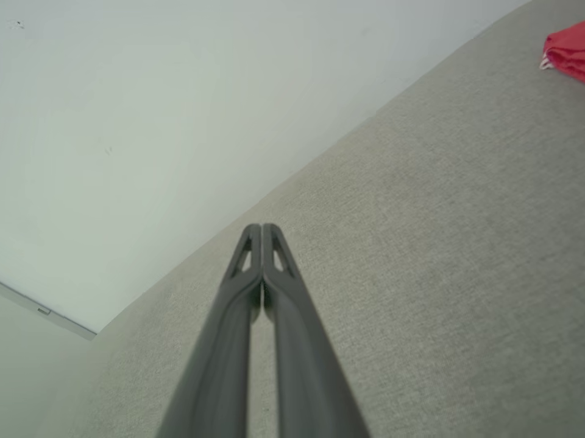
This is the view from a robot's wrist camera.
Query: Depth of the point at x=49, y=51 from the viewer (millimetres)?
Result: ~498 millimetres
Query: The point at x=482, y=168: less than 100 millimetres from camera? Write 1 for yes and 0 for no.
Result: 0
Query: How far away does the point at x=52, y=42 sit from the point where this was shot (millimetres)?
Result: ~486 millimetres
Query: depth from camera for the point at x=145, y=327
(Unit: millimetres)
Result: ~464 millimetres
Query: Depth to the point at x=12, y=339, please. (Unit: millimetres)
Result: ~808 millimetres
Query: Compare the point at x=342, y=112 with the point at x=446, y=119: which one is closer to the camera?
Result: the point at x=446, y=119
